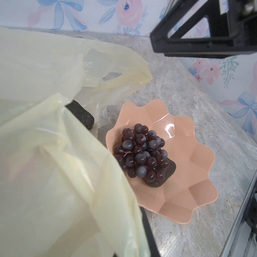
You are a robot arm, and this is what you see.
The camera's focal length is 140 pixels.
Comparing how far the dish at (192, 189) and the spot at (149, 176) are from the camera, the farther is the dish at (192, 189).
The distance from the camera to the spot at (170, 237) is 262 millimeters.
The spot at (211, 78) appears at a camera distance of 669 millimeters.
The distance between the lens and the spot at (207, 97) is 616 millimeters.
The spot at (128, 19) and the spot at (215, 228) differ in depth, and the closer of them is the spot at (215, 228).
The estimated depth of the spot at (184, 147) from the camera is 369 millimeters.
